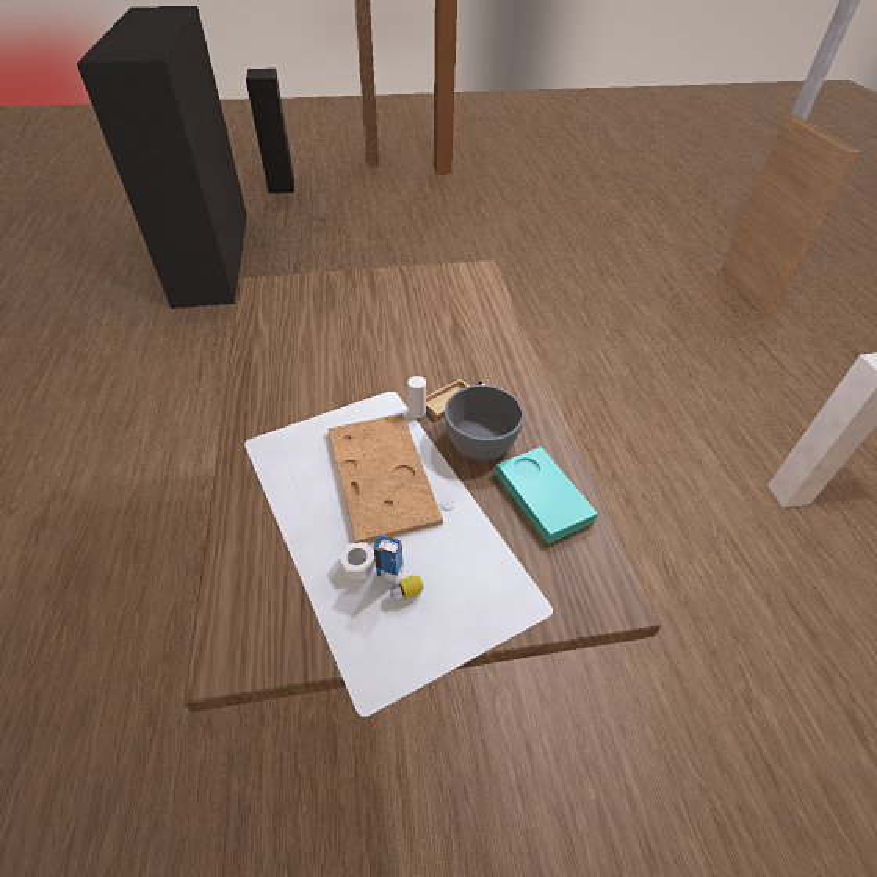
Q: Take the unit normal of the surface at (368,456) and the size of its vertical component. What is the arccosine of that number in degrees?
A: approximately 0°
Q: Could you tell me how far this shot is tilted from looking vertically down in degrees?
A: approximately 43°
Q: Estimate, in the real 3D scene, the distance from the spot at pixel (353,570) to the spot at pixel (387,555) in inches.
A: approximately 2in
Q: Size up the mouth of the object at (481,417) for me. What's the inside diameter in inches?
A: approximately 4in
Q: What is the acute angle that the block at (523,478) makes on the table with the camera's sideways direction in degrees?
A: approximately 63°
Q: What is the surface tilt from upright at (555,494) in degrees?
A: approximately 90°
